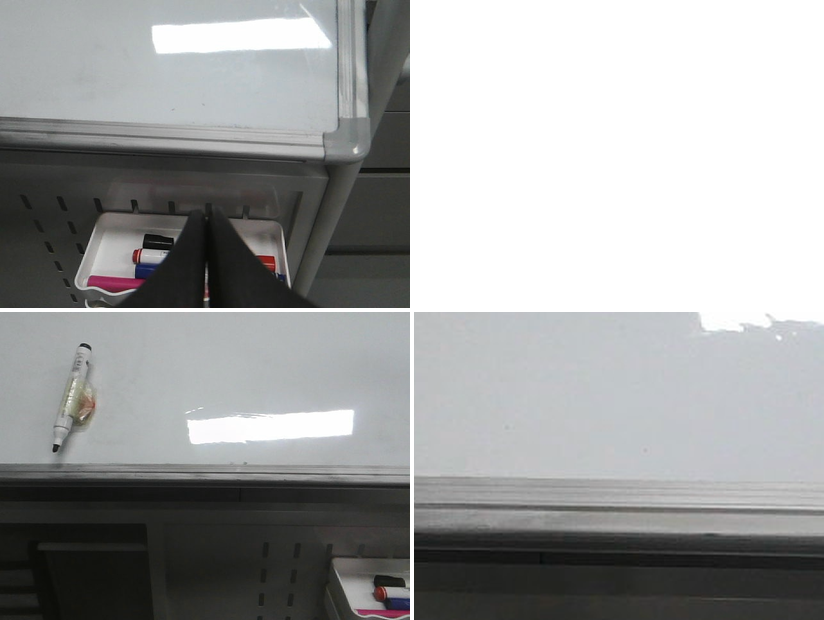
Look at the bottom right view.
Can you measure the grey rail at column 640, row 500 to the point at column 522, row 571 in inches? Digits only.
1.8
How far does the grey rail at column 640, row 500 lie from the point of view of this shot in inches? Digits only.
9.3
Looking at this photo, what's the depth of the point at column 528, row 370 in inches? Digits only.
9.9
